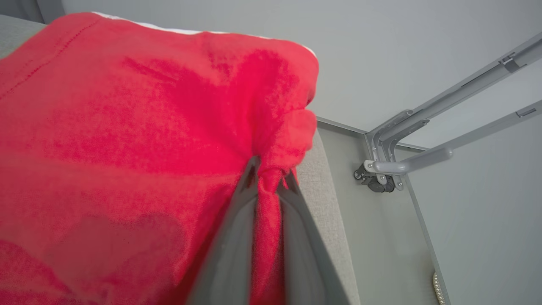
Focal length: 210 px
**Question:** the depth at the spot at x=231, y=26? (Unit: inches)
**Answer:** 17.7 inches

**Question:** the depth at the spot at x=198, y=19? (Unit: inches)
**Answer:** 17.1 inches

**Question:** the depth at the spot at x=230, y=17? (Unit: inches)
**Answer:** 17.2 inches

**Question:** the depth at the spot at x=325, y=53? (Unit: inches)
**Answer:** 20.3 inches

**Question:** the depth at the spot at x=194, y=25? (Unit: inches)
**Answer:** 17.2 inches

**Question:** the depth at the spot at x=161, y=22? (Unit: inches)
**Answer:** 16.8 inches

